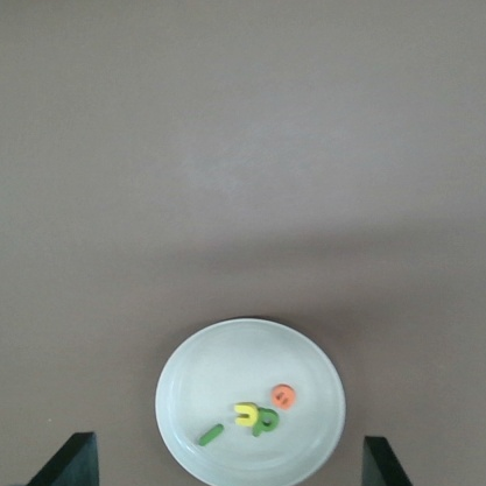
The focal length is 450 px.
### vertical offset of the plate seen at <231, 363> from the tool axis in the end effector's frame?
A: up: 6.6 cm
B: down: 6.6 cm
B: down: 6.6 cm

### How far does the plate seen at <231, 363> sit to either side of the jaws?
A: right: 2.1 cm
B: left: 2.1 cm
B: left: 2.1 cm

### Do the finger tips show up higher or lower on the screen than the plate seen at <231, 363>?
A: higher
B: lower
B: lower

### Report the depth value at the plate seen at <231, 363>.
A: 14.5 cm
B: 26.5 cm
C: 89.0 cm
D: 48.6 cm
D: 48.6 cm

